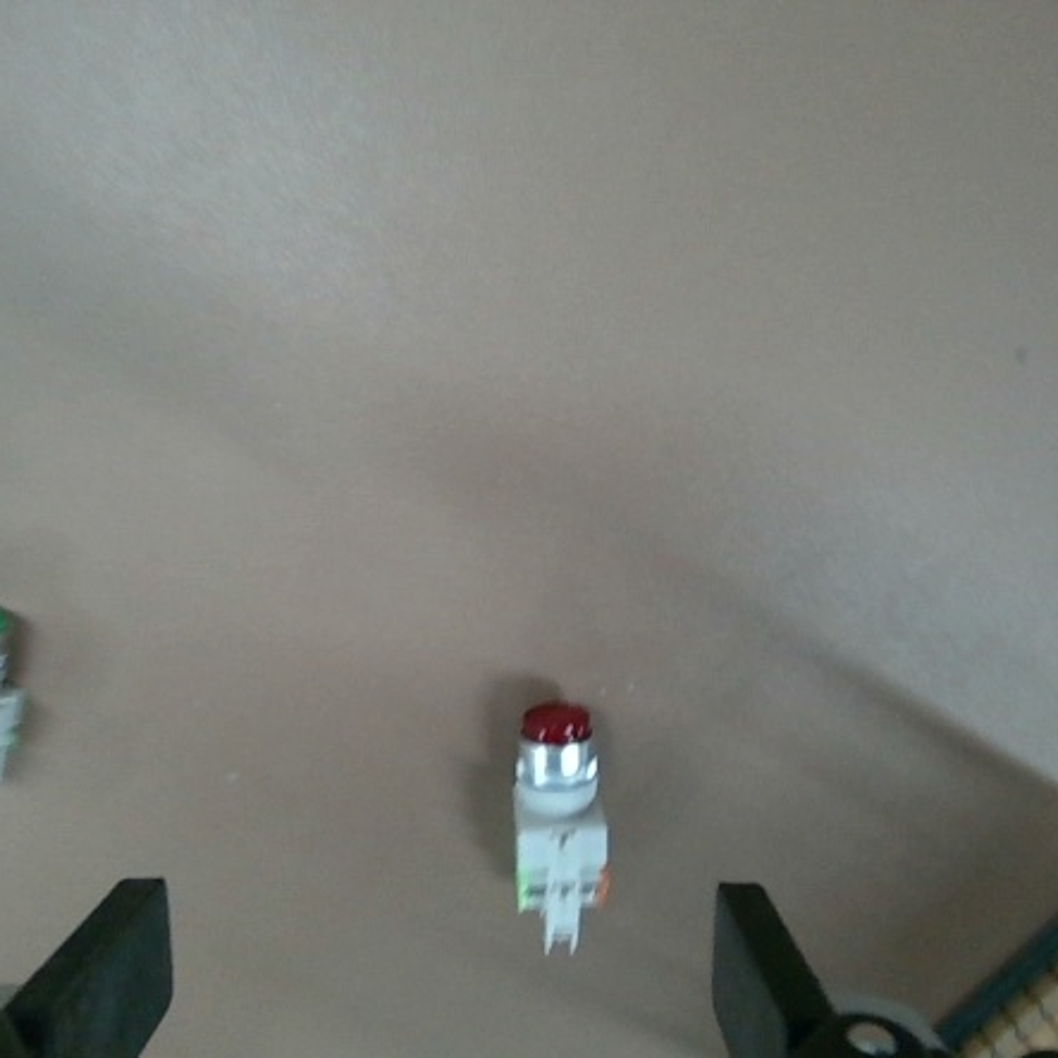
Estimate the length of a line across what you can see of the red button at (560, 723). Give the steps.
Actual size ≈ 2.3 cm
Edge pixels: (524, 723), (591, 723)
Apparent size = 591 - 524 = 67 px
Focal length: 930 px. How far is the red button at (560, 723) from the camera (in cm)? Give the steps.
Distance from the camera = focal length · actual size / apparent size = 930 · 2.3 / 67 = 31.9 cm
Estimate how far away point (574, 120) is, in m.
0.283
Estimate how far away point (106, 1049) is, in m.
0.127
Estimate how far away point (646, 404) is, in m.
0.308
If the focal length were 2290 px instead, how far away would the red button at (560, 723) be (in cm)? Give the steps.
Distance from the camera = focal length · actual size / apparent size = 2290 · 2.3 / 67 = 78.6 cm
